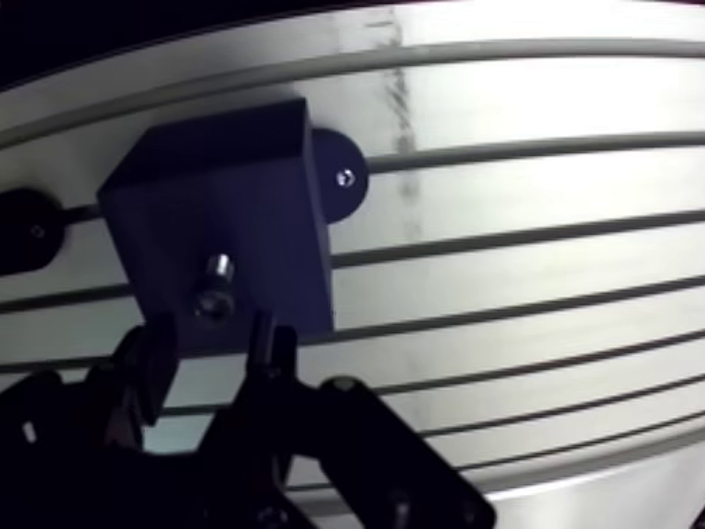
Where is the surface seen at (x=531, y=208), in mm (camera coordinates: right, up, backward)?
(93, 29, -268)

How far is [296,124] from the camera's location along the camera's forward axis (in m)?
0.200

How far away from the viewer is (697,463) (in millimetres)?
409

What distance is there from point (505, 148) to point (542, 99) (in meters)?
0.031

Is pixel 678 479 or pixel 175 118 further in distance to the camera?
pixel 678 479

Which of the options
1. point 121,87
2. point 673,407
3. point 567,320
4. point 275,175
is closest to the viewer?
point 275,175

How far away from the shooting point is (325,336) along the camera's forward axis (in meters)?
0.309

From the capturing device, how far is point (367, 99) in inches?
9.14

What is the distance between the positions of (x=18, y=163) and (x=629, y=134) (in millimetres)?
315

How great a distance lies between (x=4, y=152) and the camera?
228mm

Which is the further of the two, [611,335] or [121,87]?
[611,335]

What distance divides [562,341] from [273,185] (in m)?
0.227

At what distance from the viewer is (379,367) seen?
32.2 cm

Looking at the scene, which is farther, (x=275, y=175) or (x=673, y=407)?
(x=673, y=407)

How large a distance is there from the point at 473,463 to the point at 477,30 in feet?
1.007

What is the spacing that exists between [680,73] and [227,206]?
0.761ft

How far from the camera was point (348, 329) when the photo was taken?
0.311m

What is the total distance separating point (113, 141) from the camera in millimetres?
233

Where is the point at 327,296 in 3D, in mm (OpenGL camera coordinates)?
(-10, -12, -203)

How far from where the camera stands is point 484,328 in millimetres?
310

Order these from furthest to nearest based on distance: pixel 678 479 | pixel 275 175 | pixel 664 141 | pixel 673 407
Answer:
pixel 678 479 → pixel 673 407 → pixel 664 141 → pixel 275 175

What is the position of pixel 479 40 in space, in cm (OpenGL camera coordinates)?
(5.7, 9.9, -21.9)

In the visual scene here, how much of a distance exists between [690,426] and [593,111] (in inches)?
12.69
